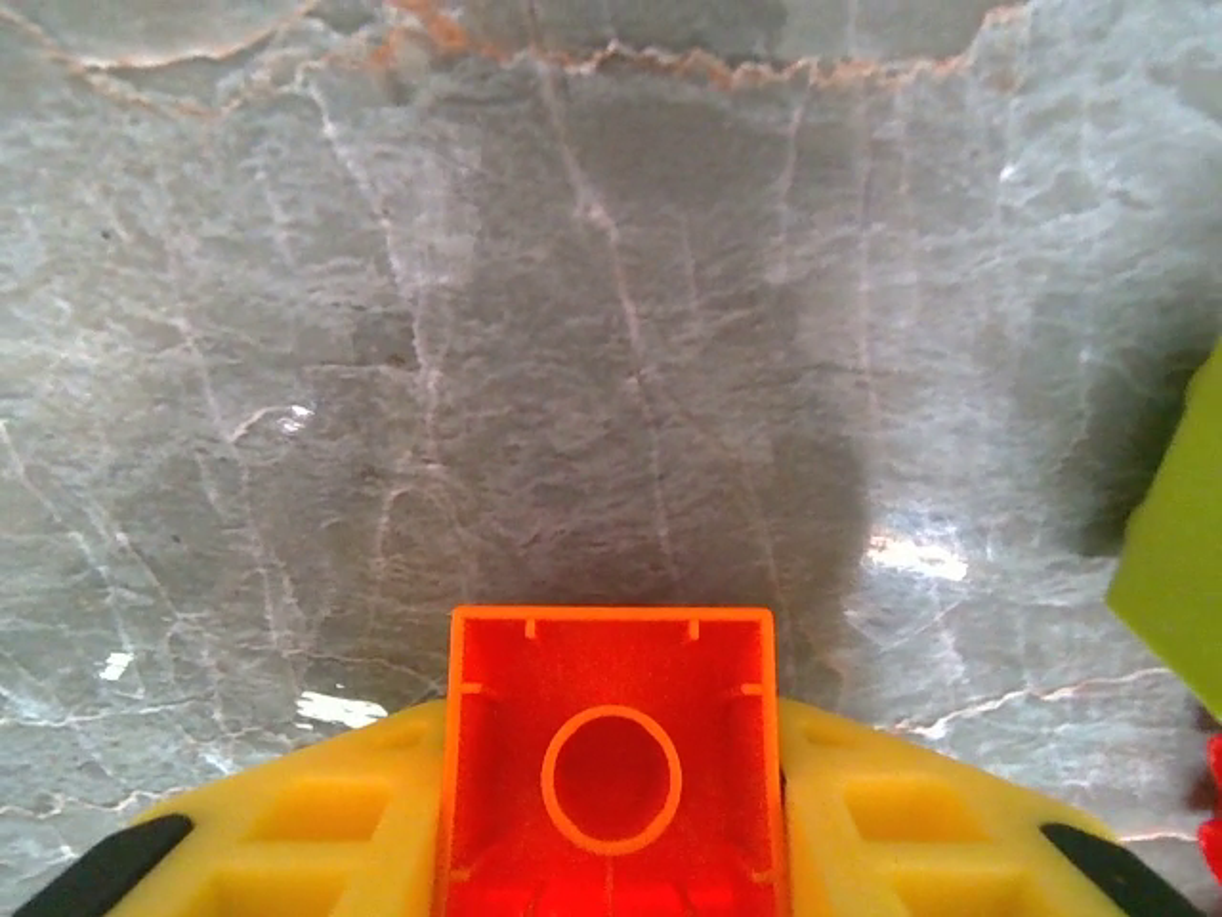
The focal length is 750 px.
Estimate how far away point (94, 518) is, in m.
0.08
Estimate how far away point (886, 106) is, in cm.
6.3
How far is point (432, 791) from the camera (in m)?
0.07
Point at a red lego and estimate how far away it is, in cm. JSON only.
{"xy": [613, 765], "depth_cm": 8.1}
